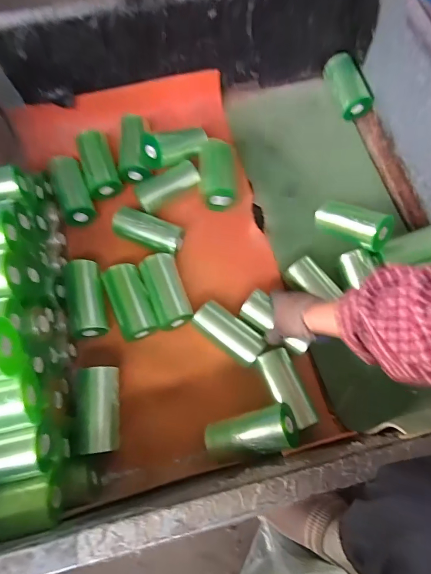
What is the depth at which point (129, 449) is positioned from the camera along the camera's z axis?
0.530 metres

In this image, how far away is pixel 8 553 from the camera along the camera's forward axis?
0.322 meters

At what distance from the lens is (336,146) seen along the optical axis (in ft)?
2.595

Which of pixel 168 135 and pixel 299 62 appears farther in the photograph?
pixel 299 62

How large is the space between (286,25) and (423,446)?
736mm

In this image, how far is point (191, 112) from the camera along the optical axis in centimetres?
75.5

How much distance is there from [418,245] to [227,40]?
1.701 ft

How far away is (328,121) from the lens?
0.801 meters

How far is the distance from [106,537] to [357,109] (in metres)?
0.842

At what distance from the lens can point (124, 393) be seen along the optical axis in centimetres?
55.7

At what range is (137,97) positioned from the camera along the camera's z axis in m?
0.724

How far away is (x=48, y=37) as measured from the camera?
0.612 metres

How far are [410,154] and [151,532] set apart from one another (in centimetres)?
72.3

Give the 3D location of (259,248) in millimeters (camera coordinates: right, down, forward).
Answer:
(85, -72, 673)

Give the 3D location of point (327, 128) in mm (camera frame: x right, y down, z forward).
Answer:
(253, -353, 800)

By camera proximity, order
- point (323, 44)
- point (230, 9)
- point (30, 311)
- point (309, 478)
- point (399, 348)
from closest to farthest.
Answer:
1. point (399, 348)
2. point (309, 478)
3. point (30, 311)
4. point (230, 9)
5. point (323, 44)

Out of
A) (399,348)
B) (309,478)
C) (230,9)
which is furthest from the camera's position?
(230,9)

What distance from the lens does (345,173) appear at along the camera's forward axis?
754mm

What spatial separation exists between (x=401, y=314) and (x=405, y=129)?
487 mm

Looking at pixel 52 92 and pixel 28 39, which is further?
pixel 52 92

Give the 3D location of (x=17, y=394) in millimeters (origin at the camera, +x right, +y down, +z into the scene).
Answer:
(-212, 116, 367)

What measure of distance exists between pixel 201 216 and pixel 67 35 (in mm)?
366
